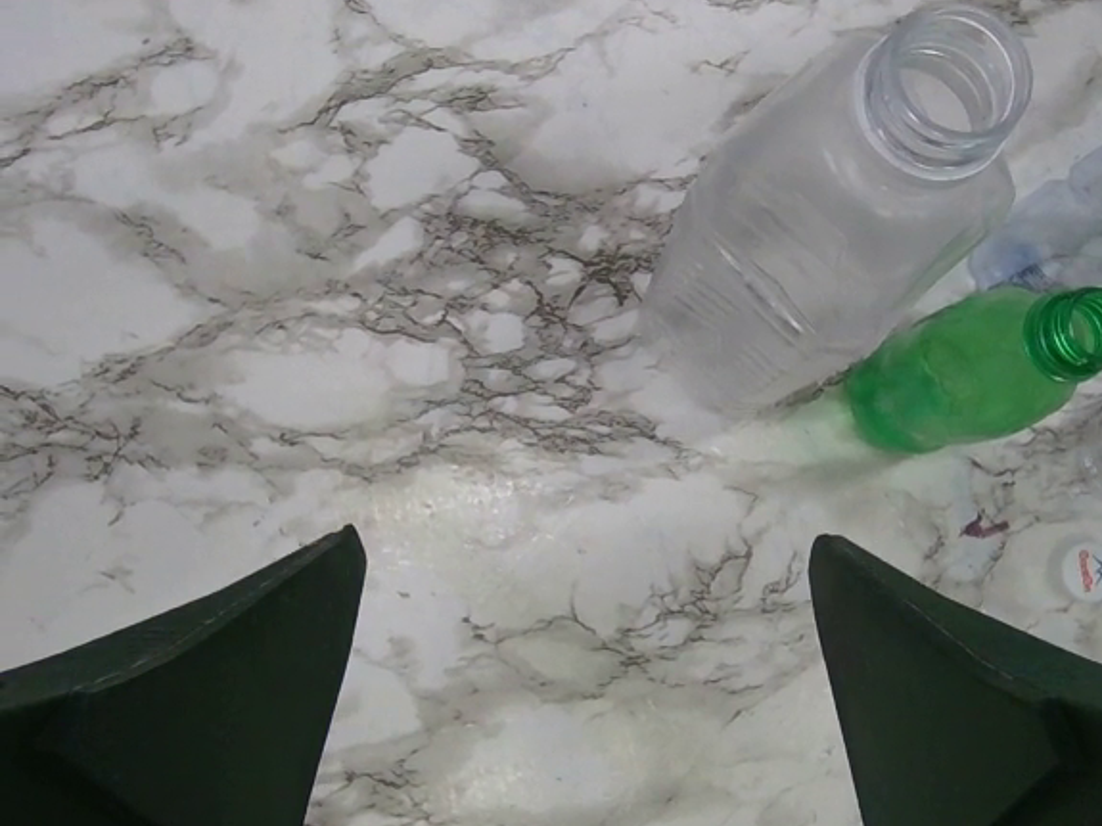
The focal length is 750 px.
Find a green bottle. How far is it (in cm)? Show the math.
Location: (993, 361)
Endpoints: (963, 302), (1022, 429)
Size in the image = √((1022 - 963)² + (429 - 302)²) = 140 px
Physical size ≈ 5.4 cm
Distance from the camera = focal length × physical size / size in the image = 750 × 5.4 / 140 = 28.9 cm
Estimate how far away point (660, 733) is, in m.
0.375
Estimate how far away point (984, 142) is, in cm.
17.7
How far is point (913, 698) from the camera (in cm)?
10.0
